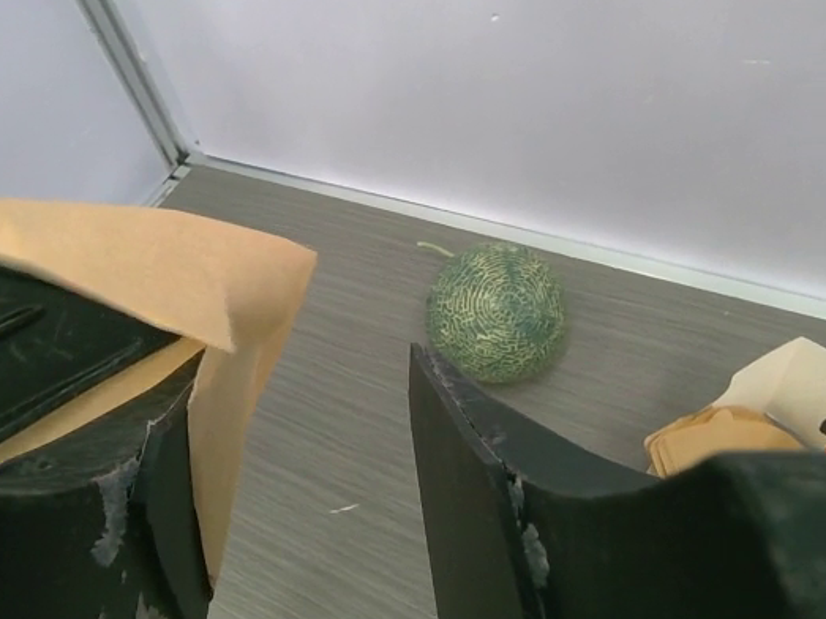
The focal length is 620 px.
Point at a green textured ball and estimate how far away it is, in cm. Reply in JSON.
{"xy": [495, 305], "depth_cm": 48.4}
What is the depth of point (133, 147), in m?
0.861
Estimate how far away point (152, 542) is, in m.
0.079
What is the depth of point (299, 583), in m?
0.494
